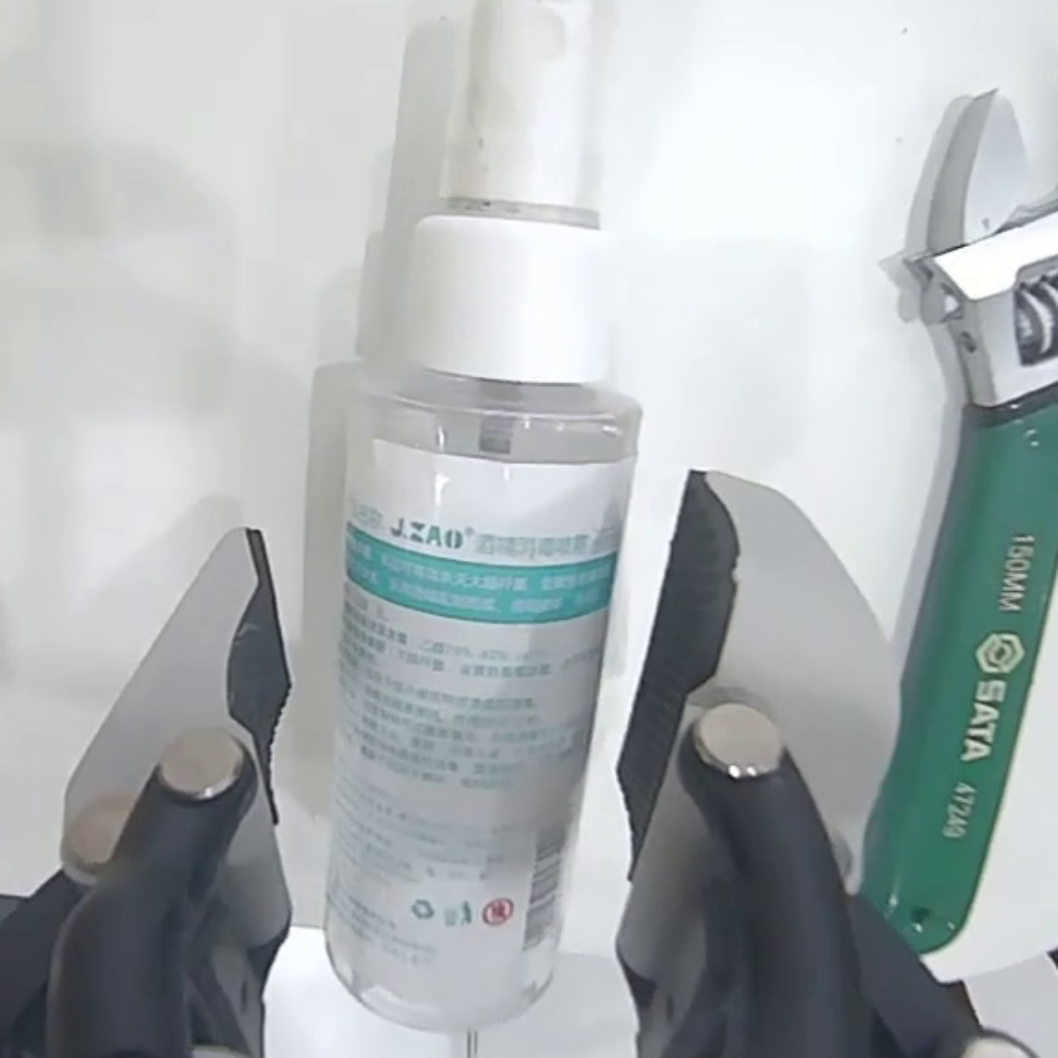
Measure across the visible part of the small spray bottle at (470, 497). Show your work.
True span ~ 3.4 cm
Opposite edges: (346, 479), (623, 521)
Apparent span = sqrt((623 - 346)**2 + (521 - 479)**2) = 280 px
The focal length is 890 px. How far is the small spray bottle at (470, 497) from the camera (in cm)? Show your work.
Depth = focal length * true span / apparent span = 890 * 3.4 / 280 = 10.8 cm
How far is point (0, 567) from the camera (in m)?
0.15
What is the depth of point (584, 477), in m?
0.10
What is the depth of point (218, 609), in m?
0.11
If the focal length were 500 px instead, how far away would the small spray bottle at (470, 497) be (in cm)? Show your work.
Depth = focal length * true span / apparent span = 500 * 3.4 / 280 = 6.1 cm
